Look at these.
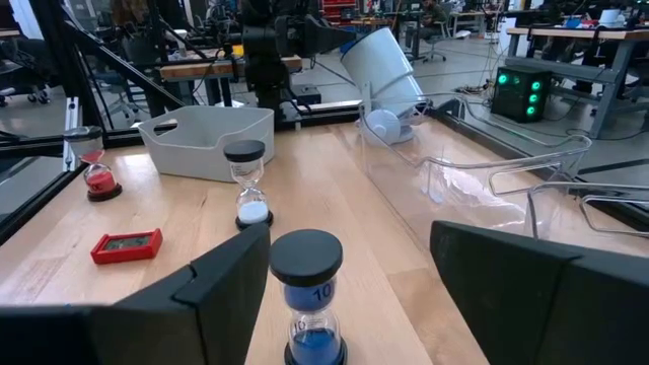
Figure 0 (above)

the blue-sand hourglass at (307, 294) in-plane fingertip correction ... 2.0 centimetres left; 7.2 centimetres down
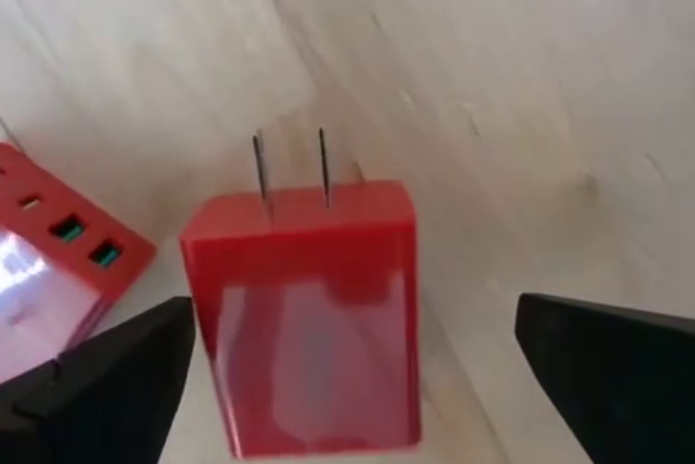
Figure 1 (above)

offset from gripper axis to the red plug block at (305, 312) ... 1.3 centimetres left; 0.8 centimetres up
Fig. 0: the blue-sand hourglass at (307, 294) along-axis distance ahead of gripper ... 5.9 centimetres
